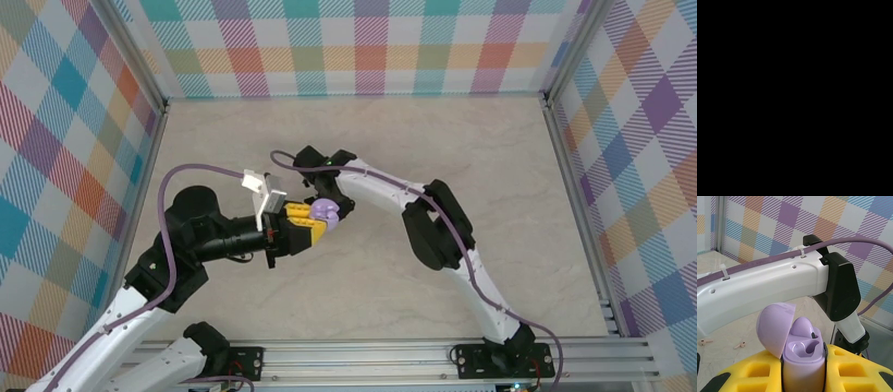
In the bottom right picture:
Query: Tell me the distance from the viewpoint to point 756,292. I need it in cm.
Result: About 18.6 cm
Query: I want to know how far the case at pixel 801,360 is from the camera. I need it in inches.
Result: About 2.6 in
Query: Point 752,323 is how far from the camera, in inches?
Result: About 21.5 in
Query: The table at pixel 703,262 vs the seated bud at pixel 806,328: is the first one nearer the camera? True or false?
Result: False
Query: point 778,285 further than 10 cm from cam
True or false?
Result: True
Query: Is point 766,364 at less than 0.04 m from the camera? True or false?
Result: False
